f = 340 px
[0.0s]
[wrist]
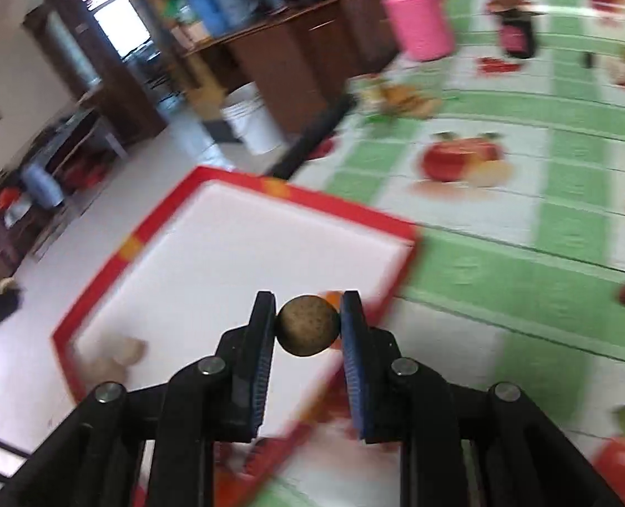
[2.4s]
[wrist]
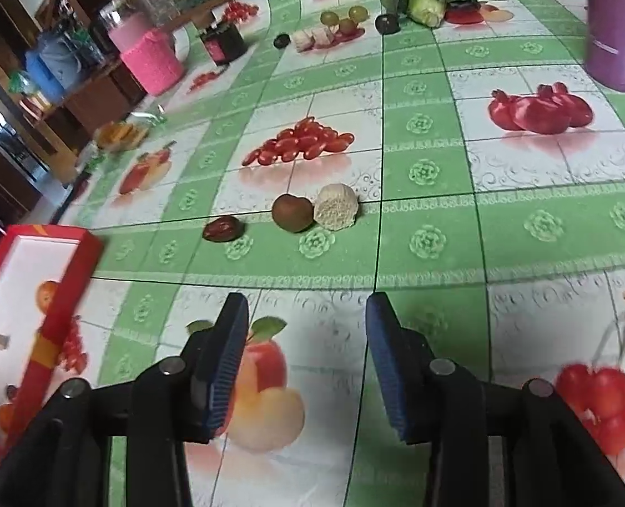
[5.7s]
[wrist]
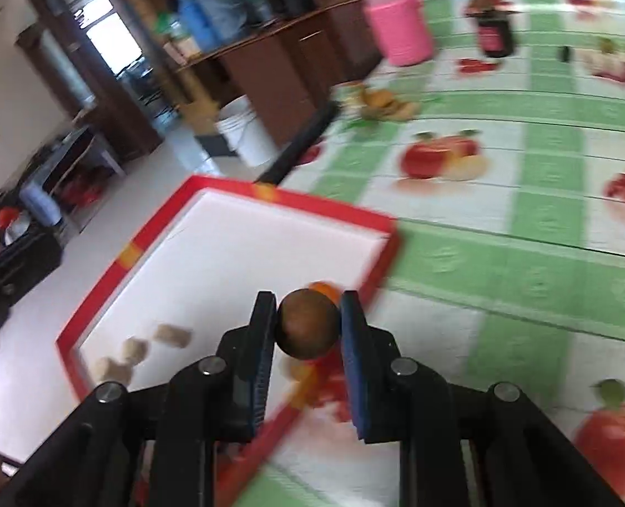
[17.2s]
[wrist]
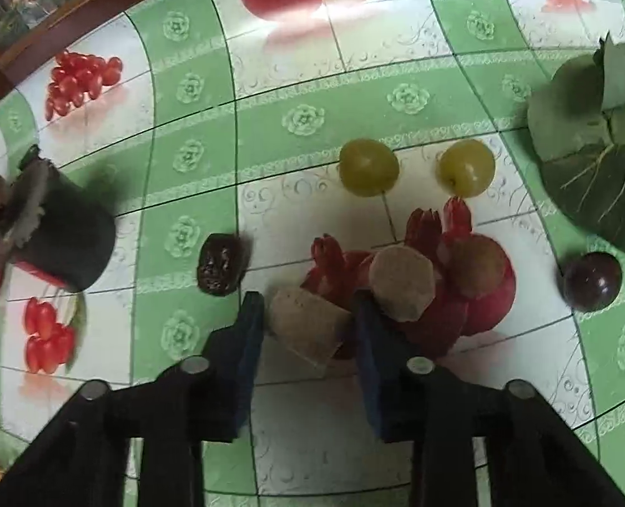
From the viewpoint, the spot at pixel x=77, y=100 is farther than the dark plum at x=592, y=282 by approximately 10.1 cm.
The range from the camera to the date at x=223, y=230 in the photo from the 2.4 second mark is 22.6 cm.
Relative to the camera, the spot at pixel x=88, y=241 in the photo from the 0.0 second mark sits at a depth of 231.9 cm.
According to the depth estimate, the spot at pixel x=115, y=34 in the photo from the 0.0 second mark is 321.8 cm from the camera.
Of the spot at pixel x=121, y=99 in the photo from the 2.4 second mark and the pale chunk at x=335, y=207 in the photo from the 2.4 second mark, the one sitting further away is the spot at pixel x=121, y=99 in the photo from the 2.4 second mark.
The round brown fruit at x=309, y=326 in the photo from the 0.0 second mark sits 11.6 cm from the camera.
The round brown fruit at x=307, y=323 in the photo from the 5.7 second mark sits 10.9 cm from the camera.
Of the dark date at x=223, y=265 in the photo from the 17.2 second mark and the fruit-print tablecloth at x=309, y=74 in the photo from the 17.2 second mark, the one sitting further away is the fruit-print tablecloth.
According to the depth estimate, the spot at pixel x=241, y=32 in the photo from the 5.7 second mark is 130.3 cm from the camera.
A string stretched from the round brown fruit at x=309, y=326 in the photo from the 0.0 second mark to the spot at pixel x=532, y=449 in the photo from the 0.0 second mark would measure 8.1 cm.
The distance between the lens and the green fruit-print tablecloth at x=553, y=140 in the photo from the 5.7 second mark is 23.2 cm.
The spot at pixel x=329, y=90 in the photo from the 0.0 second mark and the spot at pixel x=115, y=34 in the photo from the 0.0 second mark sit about 380.8 cm from each other.
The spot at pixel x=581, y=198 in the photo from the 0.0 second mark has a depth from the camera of 19.1 cm.
